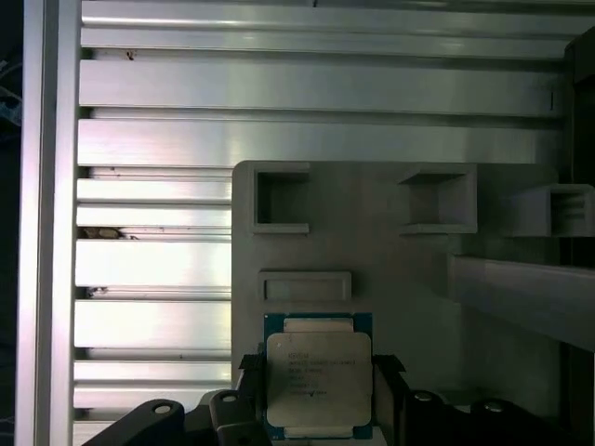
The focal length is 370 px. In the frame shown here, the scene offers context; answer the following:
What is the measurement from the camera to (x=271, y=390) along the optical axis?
14.3 centimetres

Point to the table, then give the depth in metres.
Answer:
(149, 260), 0.240 metres

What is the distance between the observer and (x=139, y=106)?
0.786 feet

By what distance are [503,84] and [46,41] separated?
307 millimetres

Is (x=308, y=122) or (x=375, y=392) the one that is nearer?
(x=375, y=392)

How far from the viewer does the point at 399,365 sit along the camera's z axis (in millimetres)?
138

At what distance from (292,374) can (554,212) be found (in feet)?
0.623

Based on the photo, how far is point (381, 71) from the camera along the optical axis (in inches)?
9.67

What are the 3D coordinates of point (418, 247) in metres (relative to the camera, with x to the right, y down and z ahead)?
(0.079, 0.013, 0.239)

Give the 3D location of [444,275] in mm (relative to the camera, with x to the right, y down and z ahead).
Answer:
(96, 31, 239)

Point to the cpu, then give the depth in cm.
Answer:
(318, 380), 14.3 cm

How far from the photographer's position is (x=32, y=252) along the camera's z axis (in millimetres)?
236

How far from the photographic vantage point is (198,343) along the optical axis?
24.0 cm

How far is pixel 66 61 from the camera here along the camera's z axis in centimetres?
23.9

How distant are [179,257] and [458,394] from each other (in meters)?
0.204

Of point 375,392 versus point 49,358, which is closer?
point 375,392

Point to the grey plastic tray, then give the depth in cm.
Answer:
[400,280], 23.8 cm

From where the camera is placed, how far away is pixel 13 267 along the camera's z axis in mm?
1008

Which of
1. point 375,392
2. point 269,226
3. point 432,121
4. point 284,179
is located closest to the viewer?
point 375,392

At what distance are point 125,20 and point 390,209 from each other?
21.5 centimetres
